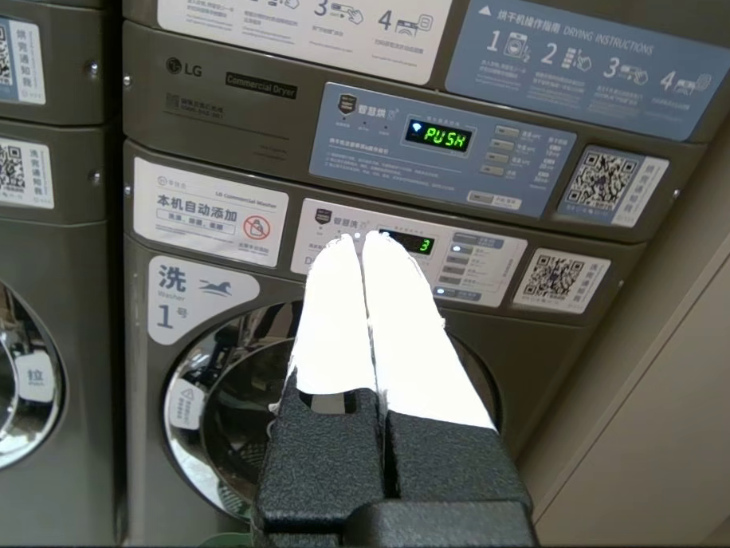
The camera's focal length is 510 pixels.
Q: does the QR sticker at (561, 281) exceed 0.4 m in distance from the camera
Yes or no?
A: Yes.
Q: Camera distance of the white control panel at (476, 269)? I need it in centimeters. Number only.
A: 68.0
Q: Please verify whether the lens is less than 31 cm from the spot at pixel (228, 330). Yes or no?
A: No.
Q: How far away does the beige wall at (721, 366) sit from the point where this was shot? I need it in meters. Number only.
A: 0.778
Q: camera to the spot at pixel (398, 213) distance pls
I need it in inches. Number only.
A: 24.7
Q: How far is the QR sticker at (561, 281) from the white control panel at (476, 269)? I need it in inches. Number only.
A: 4.6
